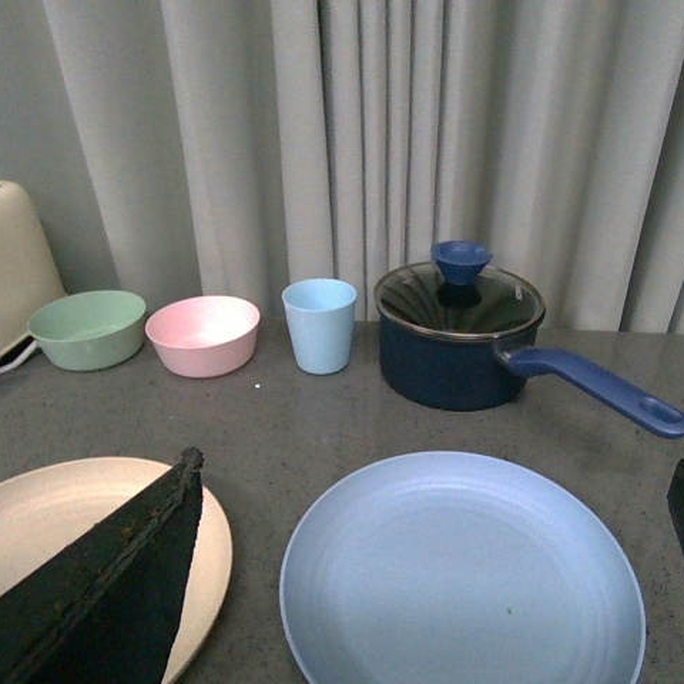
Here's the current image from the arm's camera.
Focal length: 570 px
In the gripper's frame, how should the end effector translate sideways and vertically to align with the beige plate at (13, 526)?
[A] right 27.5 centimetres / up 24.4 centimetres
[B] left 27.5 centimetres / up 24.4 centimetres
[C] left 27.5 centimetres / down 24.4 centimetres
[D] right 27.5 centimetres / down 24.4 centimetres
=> C
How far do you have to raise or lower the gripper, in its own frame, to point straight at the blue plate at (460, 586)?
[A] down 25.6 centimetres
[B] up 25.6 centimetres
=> A
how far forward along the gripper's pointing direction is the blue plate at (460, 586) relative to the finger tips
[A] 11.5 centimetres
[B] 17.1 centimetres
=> B
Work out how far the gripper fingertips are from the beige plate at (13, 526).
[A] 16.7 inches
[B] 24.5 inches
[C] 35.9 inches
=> A
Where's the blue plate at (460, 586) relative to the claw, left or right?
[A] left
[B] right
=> B
